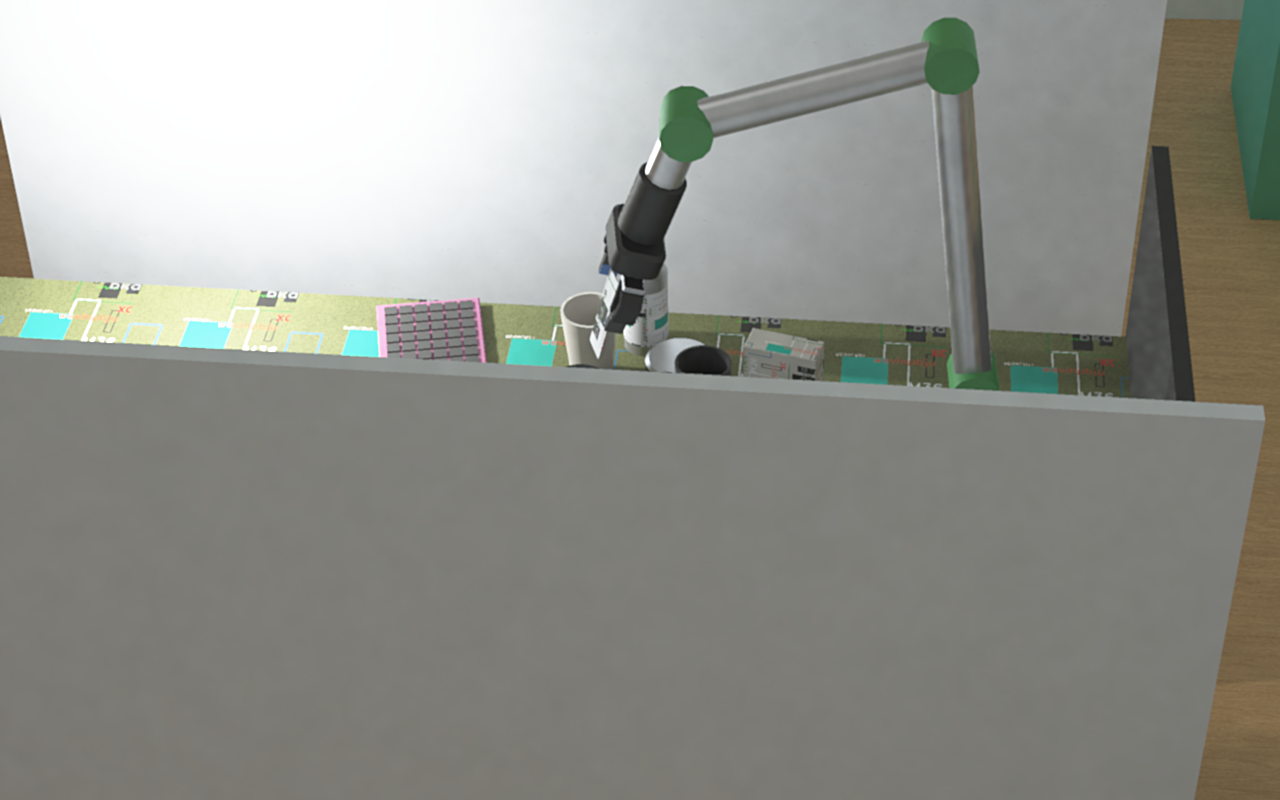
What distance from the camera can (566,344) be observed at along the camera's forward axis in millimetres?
3022

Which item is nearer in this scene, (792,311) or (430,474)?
(430,474)

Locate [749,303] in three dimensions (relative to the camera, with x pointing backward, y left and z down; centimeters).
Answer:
(-340.5, -14.9, -13.1)

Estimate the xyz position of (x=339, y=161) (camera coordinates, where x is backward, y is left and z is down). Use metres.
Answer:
(-3.327, 0.399, -0.317)

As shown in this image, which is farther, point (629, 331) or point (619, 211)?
point (629, 331)

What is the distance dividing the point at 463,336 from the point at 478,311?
56mm

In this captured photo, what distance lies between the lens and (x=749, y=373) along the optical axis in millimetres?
2856

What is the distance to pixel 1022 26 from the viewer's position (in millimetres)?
3092

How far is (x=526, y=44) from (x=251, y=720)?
106.1cm

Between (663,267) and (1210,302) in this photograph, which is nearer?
(663,267)

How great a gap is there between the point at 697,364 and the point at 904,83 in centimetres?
57.5

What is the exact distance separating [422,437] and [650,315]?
2.795 ft

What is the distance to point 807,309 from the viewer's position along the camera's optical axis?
3.401m

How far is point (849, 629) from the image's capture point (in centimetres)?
233.0

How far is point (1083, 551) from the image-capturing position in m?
2.239

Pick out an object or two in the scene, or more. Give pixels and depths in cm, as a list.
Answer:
- card (603, 314): 269.1 cm

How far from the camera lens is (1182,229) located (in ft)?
15.627

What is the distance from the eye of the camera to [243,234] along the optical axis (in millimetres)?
3421
